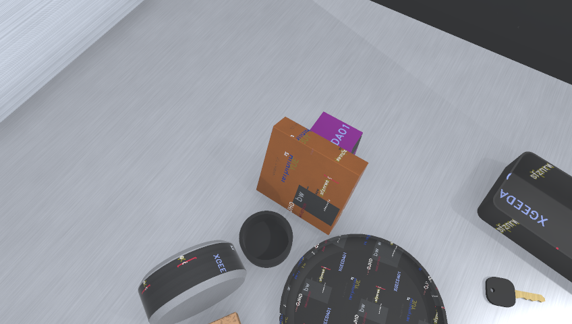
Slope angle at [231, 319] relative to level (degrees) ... 1
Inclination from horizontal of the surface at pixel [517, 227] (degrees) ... 89
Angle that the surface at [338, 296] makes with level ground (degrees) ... 0
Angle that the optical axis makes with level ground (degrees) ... 63
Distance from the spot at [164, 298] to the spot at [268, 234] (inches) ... 5.0
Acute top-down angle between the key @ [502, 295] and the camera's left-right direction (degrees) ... 10
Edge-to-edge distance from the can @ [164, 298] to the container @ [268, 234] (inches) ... 0.3
